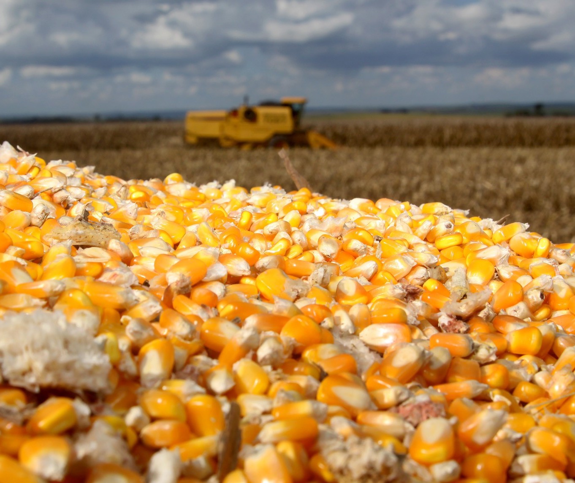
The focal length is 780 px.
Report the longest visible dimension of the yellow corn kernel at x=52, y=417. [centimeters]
1.1
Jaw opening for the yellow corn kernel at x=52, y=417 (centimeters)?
0.8
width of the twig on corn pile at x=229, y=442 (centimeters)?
0.5
